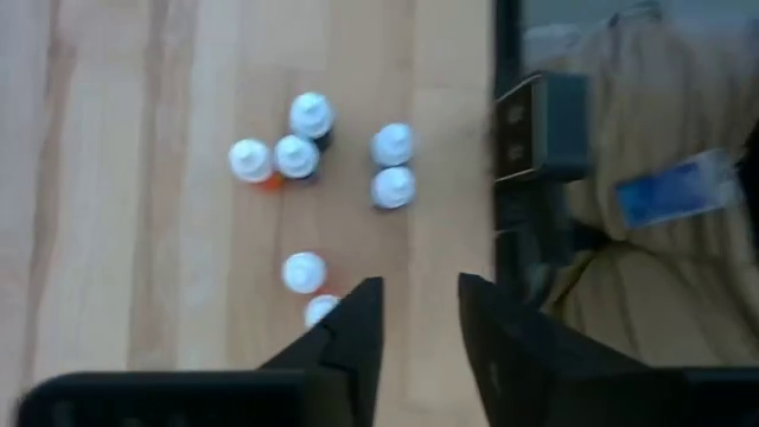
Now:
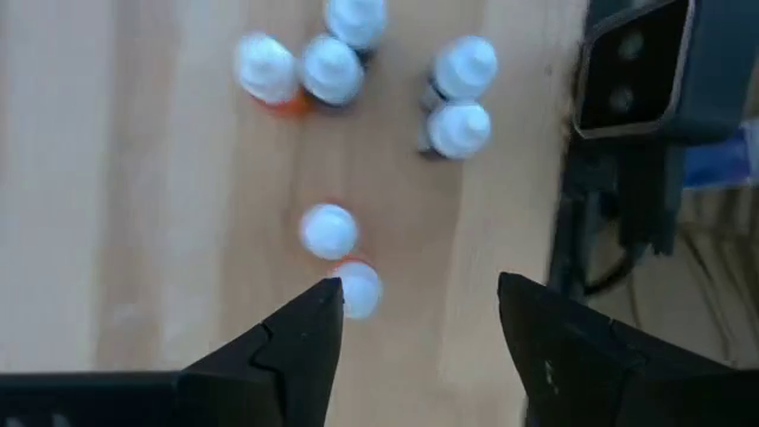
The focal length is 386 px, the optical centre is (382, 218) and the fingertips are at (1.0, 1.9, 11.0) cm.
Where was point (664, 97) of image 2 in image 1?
[532, 152]
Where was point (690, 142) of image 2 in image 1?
[562, 180]
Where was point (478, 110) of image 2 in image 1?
[400, 173]
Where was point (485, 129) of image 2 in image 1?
[405, 187]
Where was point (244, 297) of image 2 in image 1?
[242, 333]
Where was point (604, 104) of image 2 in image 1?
[506, 157]
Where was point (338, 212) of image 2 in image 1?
[310, 257]
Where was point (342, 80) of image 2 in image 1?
[304, 162]
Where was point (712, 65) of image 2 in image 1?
[559, 126]
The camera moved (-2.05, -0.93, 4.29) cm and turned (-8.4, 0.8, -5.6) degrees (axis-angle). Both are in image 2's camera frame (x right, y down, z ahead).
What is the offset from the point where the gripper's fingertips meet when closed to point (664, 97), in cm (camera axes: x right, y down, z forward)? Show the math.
Same point in image 1: (532, 152)
Lens distortion: small
Corrected for the turn = (532, 152) rotated by (8.4, -0.8, 5.6) degrees = (539, 108)
Disparity in x = 539 - 664 = -125 px
Pixels from centre = 539 - 382 = 157 px
Depth = (focal length * move right - pixels from centre * move ahead) / disparity = (386 * (-2.05) - 157 * 4.29) / (-125) = (-791.3 - 673.53) / (-125) = -1464.83 / (-125) = 11.7 cm
Right of the camera: about 8.7 cm
Down from the camera: about -3.7 cm
Offset = (right, down, depth) - fingertips = (8.7, -3.7, 11.7) - (1.0, 1.9, 11.0) = (7.7, -5.6, 0.7) cm
Would closing now pinch that exact spot? no
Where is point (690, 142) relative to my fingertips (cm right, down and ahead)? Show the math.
Same point in image 1: (562, 180)
Lens distortion: small
Corrected for the turn = (562, 180) rotated by (8.4, -0.8, 5.6) degrees = (565, 140)
Disparity in x = 565 - 690 = -125 px
Pixels from centre = 565 - 382 = 183 px
Depth = (focal length * move right - pixels from centre * move ahead) / disparity = (386 * (-2.05) - 183 * 4.29) / (-125) = (-791.3 - 785.07) / (-125) = -1576.37 / (-125) = 12.6 cm
Right of the camera = (x - centre x) * depth / focal length = (690 - 382) * 12.6 / 386 = 10.1 cm
Down from the camera = (y - centre y) * depth / focal length = (142 - 218) * 12.6 / 386 = -2.5 cm
Offset = (right, down, depth) - fingertips = (10.1, -2.5, 12.6) - (1.0, 1.9, 11.0) = (9.1, -4.4, 1.6) cm
Would closing now pinch that exact spot? no
